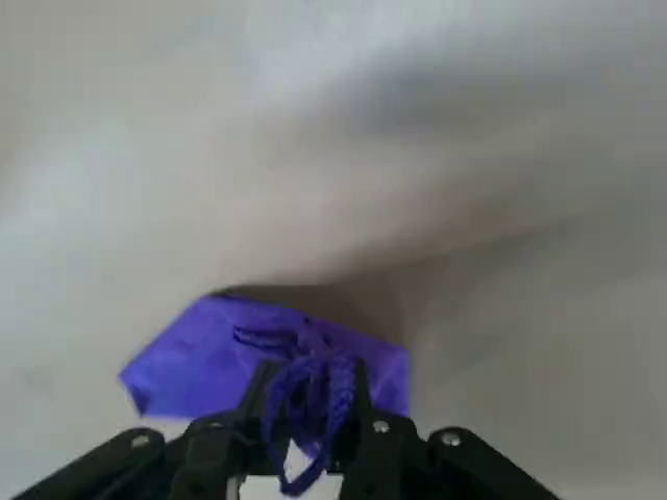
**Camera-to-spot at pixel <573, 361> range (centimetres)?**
Roughly 21.6 cm

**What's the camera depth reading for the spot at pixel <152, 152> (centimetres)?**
Roughly 21.4 cm

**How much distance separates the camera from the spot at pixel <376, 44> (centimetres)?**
Roughly 17.1 cm

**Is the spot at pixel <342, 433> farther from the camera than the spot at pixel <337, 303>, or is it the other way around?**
The spot at pixel <337, 303>

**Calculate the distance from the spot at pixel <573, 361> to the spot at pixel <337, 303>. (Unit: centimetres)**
Roughly 13.2 cm

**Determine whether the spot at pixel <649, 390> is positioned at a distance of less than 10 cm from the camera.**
No

